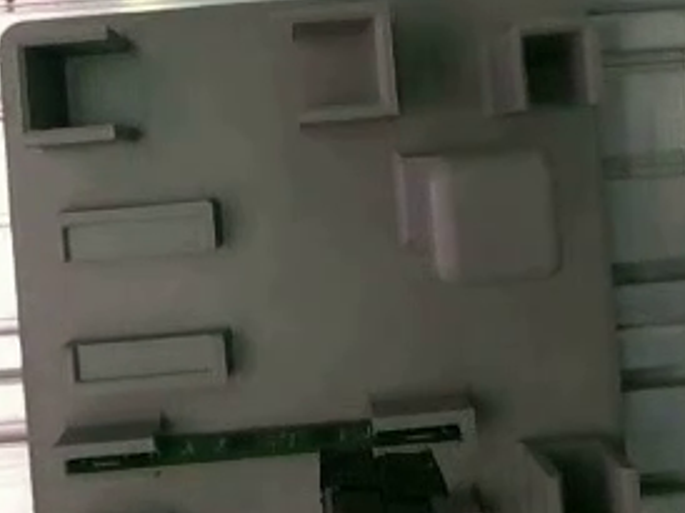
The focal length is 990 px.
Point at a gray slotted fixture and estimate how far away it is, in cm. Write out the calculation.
Location: (311, 213)
Edge pixels: (21, 314), (605, 268)
Apparent size = sqrt((605 - 21)^2 + (314 - 268)^2) = 586 px
Real size: about 21.4 cm
Distance = focal length * real size / apparent size = 990 * 21.4 / 586 = 36.2 cm
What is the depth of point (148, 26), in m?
0.362
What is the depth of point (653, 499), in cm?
37.0
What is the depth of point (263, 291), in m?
0.359
